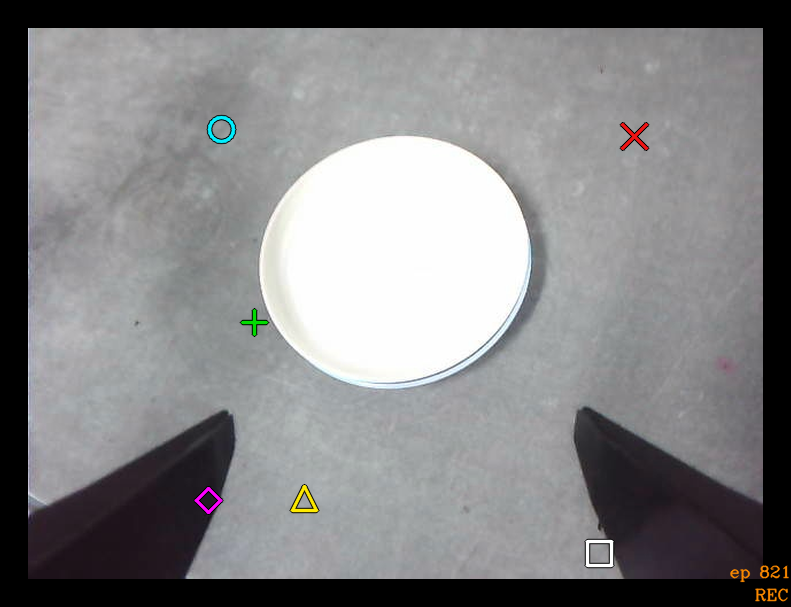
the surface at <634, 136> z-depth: 43 centimetres
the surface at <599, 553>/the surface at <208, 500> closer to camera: The surface at <208, 500>
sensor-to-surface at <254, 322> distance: 43 centimetres
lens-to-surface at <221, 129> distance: 52 centimetres
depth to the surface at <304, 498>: 36 centimetres
